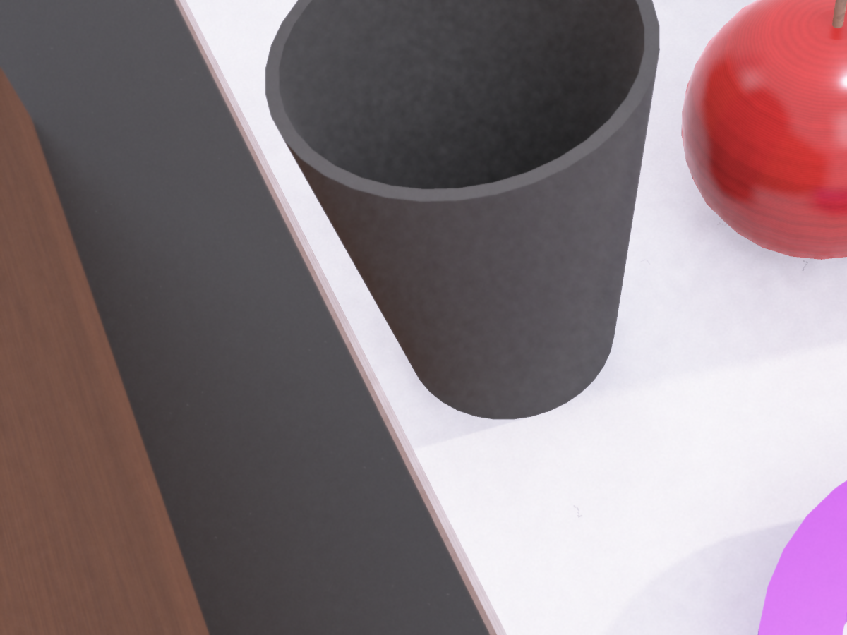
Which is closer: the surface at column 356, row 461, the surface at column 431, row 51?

surface at column 431, row 51

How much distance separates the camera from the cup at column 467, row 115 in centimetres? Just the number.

31.1

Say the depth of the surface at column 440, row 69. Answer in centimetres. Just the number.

30.0

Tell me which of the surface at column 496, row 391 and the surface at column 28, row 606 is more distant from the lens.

surface at column 28, row 606

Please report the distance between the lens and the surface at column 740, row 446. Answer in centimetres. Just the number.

30.4

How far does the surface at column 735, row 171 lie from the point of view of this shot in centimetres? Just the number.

29.9

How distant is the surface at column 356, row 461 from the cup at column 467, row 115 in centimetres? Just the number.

103.8

